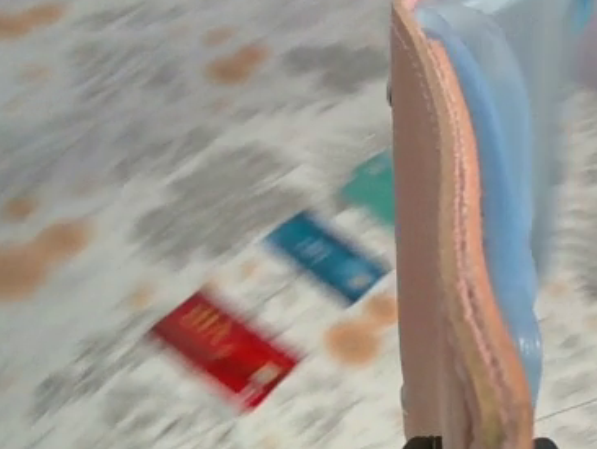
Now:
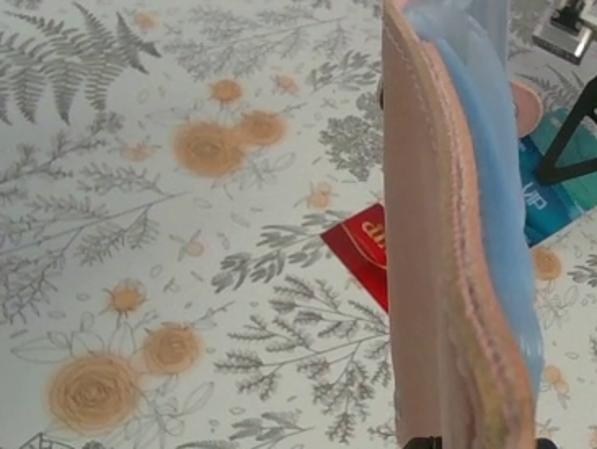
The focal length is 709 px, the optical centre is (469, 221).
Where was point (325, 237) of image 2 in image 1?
[147, 337]
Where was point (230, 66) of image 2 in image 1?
[18, 182]
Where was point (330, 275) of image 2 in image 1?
[161, 372]
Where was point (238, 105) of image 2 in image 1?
[34, 220]
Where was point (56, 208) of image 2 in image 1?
out of view
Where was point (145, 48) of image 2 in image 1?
out of view
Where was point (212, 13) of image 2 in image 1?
out of view
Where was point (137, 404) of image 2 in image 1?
out of view
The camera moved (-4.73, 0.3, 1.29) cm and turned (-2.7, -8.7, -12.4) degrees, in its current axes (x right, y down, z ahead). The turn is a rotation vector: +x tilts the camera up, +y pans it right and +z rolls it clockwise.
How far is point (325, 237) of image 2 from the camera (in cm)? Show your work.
Same point in image 1: (147, 337)
Lens distortion: small
Without the rotation = (147, 337) rotated by (2.7, 8.7, 12.4) degrees = (257, 241)
Disparity in x = 257 - 325 = -68 px
Pixels from centre = 257 - 469 = -212 px
Depth = (focal length * move right - pixels from centre * move ahead) / disparity = (709 * (-4.73) - (-212) * 1.29) / (-68) = (-3353.57 - (-273.48)) / (-68) = -3080.09 / (-68) = 45.3 cm
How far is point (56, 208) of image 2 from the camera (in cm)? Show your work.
Same point in image 1: out of view, so can't triangulate
Estimated depth ~ 39.5 cm
